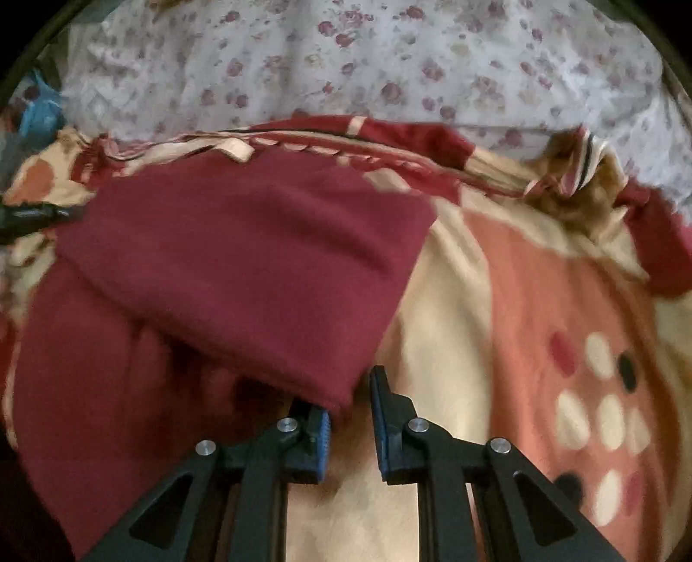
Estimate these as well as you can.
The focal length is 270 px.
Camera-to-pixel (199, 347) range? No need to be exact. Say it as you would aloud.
One hundred seven millimetres
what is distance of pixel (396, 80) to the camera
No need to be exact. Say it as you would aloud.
Two hundred twenty millimetres
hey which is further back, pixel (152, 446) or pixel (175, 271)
Pixel (175, 271)
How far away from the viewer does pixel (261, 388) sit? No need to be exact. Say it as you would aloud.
One hundred nineteen millimetres
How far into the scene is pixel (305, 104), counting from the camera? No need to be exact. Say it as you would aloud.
Two hundred fifty-two millimetres
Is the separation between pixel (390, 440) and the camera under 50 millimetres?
No
